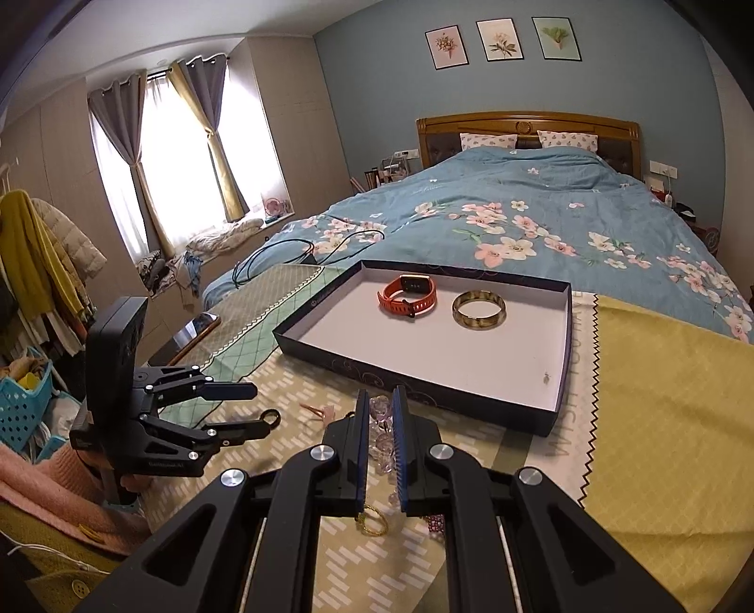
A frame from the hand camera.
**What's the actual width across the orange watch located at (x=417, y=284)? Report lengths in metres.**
0.071 metres

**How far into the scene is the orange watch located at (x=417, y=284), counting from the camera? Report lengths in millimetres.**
365 millimetres

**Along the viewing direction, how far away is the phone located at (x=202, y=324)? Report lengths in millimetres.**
432 millimetres

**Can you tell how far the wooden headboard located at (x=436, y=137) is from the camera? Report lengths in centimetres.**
196.9 centimetres

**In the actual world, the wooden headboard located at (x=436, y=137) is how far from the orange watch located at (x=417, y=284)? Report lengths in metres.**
2.228 metres

